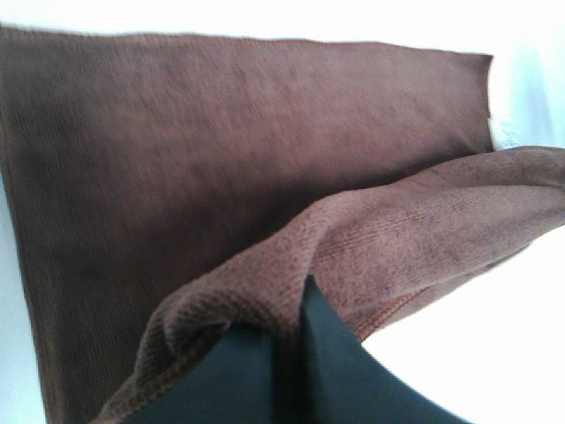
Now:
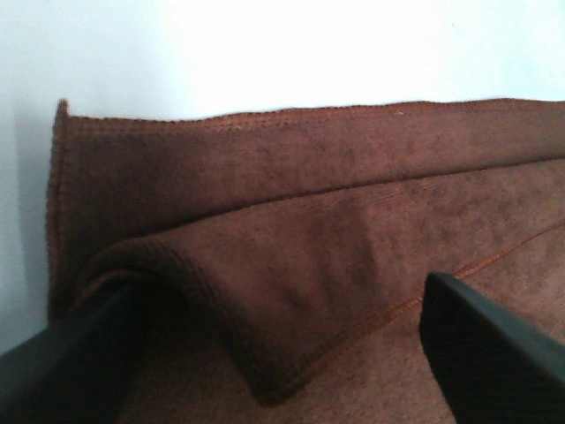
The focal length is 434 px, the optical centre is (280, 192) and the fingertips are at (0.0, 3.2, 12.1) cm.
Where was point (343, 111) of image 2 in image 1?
[236, 41]
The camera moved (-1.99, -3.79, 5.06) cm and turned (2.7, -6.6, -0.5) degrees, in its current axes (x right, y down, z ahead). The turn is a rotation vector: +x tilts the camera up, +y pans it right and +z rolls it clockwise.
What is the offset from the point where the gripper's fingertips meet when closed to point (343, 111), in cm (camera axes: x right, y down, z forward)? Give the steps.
In image 1: (236, 41)
Lens distortion: small
With the camera's turn undone = (236, 41) rotated by (-2.7, 6.6, 0.5) degrees = (288, 64)
Parallax in x = 288 - 343 = -55 px
Pixels from centre = 288 - 280 = 8 px
Depth = (focal length * move right - pixels from centre * move ahead) / parallax = (434 * (-1.99) - 8 * 5.06) / (-55) = (-863.66 - 40.48) / (-55) = -904.14 / (-55) = 16.4 cm
Right of the camera = (x - centre x) * depth / focal length = (343 - 280) * 16.4 / 434 = 2.4 cm
Down from the camera = (y - centre y) * depth / focal length = (111 - 192) * 16.4 / 434 = -3.1 cm
Offset = (right, down, depth) - fingertips = (2.4, -3.1, 16.4) - (0.0, 3.2, 12.1) = (2.4, -6.3, 4.3) cm
Between the fingers? no
